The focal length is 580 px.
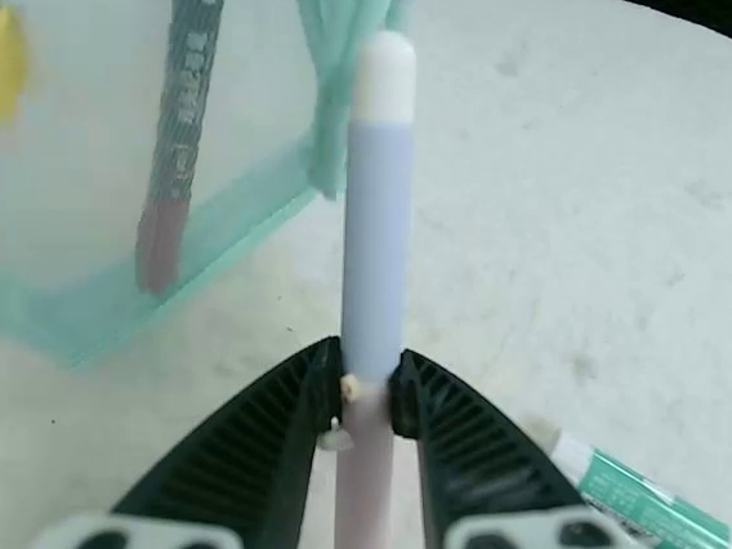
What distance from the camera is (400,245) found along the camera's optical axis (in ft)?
0.357

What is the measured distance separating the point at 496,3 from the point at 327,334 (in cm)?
26.2

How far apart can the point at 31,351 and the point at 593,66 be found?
1.072ft

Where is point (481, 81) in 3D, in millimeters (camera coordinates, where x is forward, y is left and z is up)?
(331, -66, 111)

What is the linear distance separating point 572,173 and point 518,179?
3.0 cm

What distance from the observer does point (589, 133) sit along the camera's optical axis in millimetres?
312

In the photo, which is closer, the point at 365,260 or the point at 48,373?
the point at 365,260

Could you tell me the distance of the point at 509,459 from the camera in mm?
92

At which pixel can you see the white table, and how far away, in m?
[608, 192], 0.289 m

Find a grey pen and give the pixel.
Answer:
[188, 105]

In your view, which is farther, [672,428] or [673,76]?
[673,76]

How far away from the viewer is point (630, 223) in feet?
0.913

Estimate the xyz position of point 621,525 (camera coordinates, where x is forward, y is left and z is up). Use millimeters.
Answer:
(188, -84, -82)

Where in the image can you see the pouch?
[68, 219]

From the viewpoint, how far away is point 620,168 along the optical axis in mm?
298

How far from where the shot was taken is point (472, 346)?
0.780 feet

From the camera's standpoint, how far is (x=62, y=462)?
0.206 m

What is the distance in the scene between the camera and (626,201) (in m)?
0.286

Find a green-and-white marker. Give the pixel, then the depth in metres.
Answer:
(641, 503), 0.187 metres

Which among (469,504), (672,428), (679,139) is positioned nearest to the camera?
(469,504)

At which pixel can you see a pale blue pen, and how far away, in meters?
[379,192], 0.104 meters

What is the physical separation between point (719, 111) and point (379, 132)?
31.0cm
